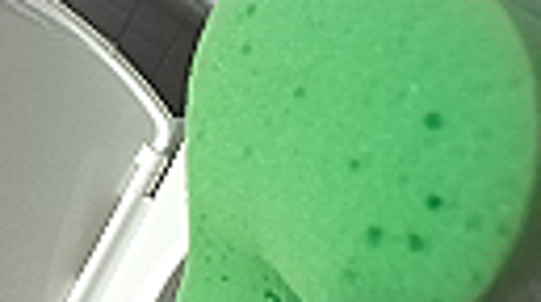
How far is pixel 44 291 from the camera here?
0.354 m

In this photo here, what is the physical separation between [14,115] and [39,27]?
76 mm

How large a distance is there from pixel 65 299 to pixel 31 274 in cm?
4.3

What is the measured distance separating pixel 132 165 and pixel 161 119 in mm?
54

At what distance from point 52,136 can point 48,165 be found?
0.028m

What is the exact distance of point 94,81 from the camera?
31.5 centimetres

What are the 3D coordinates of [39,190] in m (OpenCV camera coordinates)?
(-0.206, 0.036, 0.327)

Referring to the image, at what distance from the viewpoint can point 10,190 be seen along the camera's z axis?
1.036ft

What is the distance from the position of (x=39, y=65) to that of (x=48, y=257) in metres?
0.181

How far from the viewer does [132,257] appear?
34.9 cm

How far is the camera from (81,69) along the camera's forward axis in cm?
30.7

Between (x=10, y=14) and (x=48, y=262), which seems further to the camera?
(x=48, y=262)

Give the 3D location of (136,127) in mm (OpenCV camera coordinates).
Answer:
(-128, -22, 348)

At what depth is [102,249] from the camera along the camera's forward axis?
1.167ft

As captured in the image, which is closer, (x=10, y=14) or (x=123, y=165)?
(x=10, y=14)

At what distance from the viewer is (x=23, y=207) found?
0.324 metres

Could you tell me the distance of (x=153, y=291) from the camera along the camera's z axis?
0.329 meters

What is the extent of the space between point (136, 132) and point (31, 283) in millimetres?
174

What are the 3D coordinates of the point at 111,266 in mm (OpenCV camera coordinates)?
(-154, 112, 356)

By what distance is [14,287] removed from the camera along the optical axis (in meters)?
0.340
